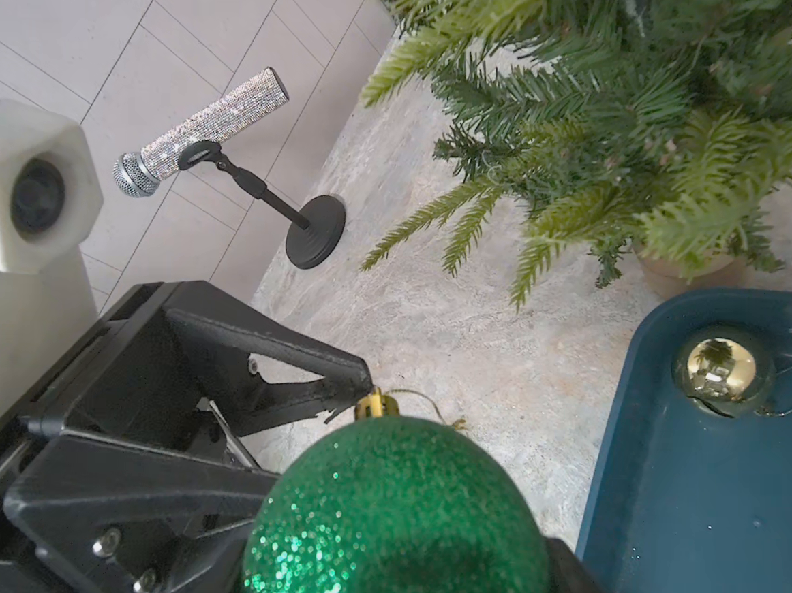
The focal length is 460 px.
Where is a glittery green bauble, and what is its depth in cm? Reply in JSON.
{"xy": [394, 557], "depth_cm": 7.7}
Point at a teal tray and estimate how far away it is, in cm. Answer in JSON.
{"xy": [726, 515], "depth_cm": 30.8}
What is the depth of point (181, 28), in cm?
64.8
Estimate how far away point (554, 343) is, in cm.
42.5
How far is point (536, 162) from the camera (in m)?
0.211
